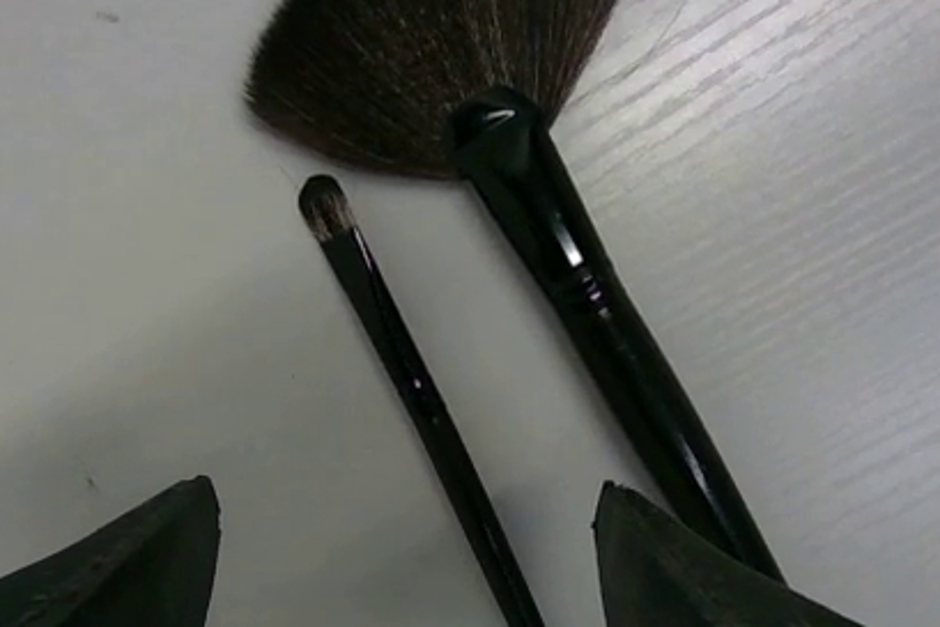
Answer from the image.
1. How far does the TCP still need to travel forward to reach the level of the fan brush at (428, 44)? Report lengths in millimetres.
Roughly 70mm ahead of the tips.
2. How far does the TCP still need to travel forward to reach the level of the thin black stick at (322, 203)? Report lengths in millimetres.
Roughly 57mm ahead of the tips.
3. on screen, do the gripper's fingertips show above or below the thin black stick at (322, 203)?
In the photo, the gripper's fingertips are below the thin black stick at (322, 203).
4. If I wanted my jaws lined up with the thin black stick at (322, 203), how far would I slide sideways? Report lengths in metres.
From here, 0.016m to the left.
